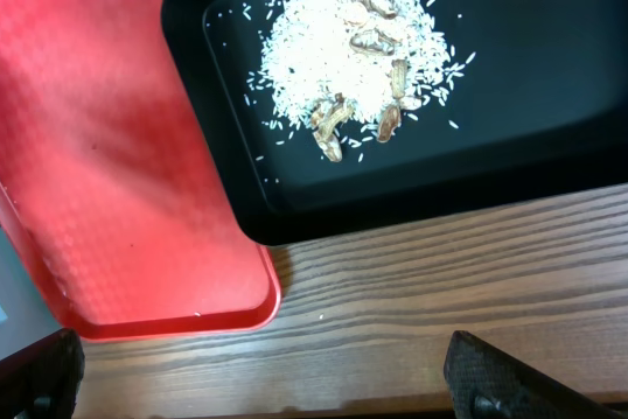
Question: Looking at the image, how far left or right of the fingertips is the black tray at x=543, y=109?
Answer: Maybe 0.168 metres to the right.

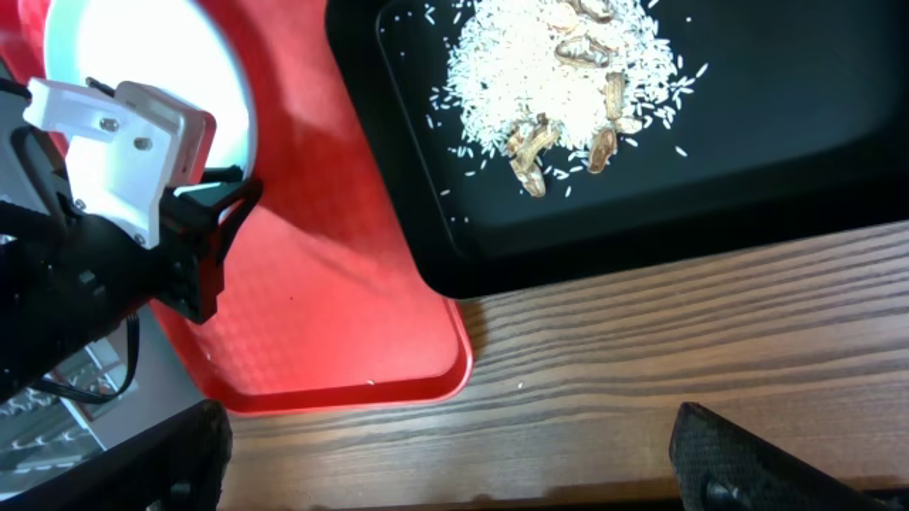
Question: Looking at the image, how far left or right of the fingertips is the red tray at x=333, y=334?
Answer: Maybe 0.098 metres to the left.

